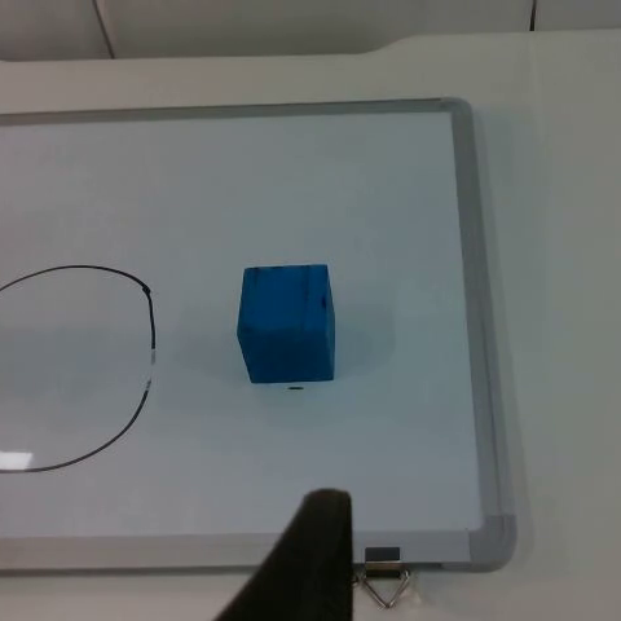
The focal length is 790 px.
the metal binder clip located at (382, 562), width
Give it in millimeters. Roughly 25 mm
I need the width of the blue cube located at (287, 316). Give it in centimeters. Roughly 5.1 cm
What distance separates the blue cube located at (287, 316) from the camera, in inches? Roughly 16.8 in
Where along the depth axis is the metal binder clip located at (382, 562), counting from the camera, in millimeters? Roughly 388 mm
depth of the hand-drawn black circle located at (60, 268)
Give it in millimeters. Roughly 536 mm
